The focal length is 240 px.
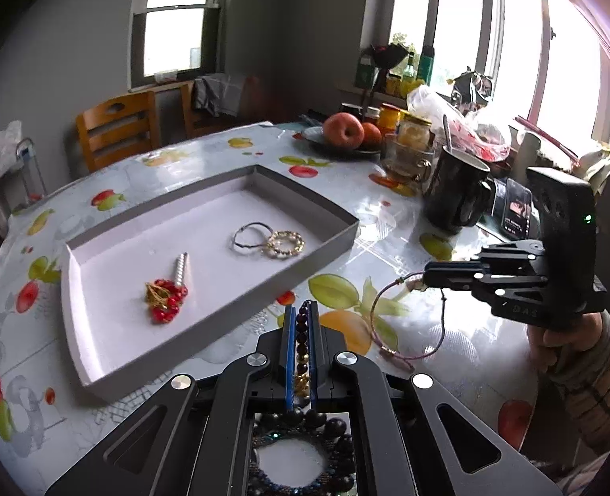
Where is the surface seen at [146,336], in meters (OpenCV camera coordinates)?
(-0.133, 0.074, 0.164)

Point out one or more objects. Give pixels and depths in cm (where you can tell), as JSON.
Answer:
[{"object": "dark purple bead necklace", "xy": [301, 335]}, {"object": "red beaded hairpin", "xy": [166, 297], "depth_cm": 19.1}, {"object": "black mug", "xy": [457, 192], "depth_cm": 29.6}, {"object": "pink cord bracelet", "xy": [402, 319]}, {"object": "phone", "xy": [517, 212]}, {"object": "fruit-print cloth", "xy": [461, 347], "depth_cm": 18.7}]

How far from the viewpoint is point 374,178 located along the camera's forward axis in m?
0.451

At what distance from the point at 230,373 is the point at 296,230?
23.1 centimetres

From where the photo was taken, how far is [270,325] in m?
0.196

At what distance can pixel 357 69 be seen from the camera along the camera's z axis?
889mm

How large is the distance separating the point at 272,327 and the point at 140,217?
21.2 cm

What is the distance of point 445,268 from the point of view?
185mm

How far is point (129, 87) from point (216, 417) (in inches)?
56.55

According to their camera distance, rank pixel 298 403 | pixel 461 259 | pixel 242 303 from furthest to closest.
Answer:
1. pixel 461 259
2. pixel 242 303
3. pixel 298 403

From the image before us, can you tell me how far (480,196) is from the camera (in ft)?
0.859

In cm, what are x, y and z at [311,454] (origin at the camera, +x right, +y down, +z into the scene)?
(0.5, 13.5, 11.9)

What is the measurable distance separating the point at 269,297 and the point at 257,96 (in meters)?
1.273

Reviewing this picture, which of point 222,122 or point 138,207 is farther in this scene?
point 222,122

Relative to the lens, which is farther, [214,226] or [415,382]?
[214,226]

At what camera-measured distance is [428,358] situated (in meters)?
0.180

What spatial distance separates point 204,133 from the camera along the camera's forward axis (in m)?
1.063

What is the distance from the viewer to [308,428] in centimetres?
12.9
